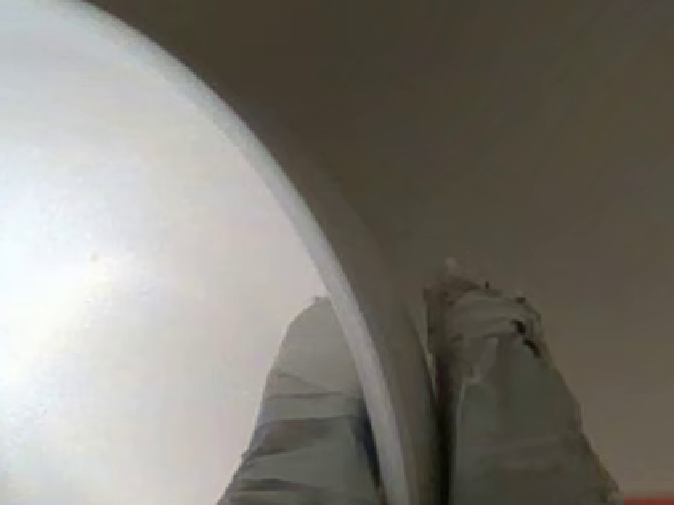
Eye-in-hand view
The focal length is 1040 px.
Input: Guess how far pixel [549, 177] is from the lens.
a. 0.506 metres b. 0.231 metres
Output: b. 0.231 metres
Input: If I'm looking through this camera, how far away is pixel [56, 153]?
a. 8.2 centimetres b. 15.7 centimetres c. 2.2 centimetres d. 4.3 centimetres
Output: b. 15.7 centimetres
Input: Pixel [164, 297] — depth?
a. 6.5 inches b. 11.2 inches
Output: a. 6.5 inches
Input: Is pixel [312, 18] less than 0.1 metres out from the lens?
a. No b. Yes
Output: a. No
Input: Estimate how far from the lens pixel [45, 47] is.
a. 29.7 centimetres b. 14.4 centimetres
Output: b. 14.4 centimetres
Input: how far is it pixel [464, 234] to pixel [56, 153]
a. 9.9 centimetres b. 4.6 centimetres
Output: a. 9.9 centimetres
